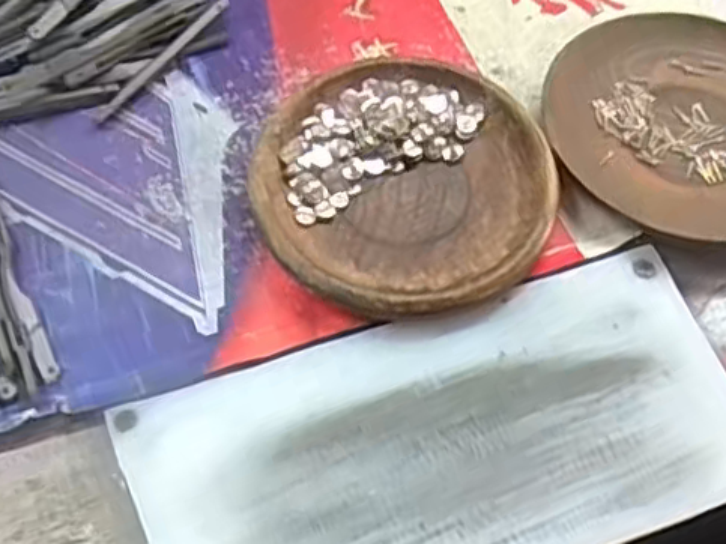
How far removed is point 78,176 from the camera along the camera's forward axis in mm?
348

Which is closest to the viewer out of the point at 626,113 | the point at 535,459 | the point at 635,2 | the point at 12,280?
the point at 535,459

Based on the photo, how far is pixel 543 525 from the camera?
0.894 feet

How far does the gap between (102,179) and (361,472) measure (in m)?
0.16

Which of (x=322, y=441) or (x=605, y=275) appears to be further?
(x=605, y=275)

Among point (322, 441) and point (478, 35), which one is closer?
point (322, 441)

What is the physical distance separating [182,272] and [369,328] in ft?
0.24

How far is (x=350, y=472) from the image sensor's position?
280mm

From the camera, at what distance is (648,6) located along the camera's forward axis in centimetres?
40.2

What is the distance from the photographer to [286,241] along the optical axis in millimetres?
312

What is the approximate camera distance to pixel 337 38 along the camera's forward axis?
0.39m

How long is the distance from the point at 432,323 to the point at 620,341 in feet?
0.21

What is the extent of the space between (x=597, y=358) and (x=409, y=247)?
0.255 ft

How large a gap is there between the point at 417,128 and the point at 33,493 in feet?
0.62

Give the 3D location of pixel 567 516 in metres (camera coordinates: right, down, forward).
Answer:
(0.064, 0.076, 0.274)

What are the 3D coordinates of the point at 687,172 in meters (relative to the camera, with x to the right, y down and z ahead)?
(0.128, -0.039, 0.345)

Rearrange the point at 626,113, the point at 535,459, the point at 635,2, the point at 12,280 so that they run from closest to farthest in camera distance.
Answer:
1. the point at 535,459
2. the point at 12,280
3. the point at 626,113
4. the point at 635,2

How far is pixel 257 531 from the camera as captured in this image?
270 mm

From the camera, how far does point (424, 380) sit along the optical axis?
0.30 metres

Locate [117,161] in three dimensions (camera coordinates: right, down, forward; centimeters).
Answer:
(-9.6, -4.3, 35.3)

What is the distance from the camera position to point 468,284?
304mm

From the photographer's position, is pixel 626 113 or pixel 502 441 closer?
pixel 502 441

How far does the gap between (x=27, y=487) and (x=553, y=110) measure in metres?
0.23
